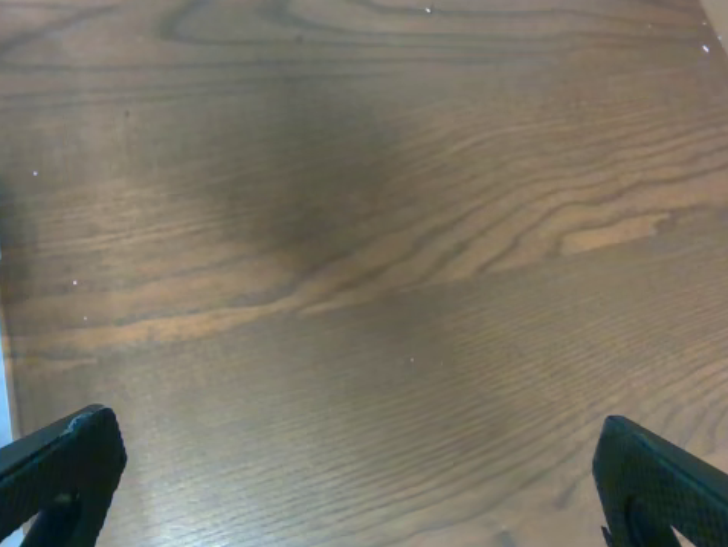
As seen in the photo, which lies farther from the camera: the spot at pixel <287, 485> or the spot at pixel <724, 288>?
The spot at pixel <724, 288>.
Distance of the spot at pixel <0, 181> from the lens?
341 mm.
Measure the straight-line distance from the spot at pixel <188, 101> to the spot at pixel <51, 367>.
219 mm.
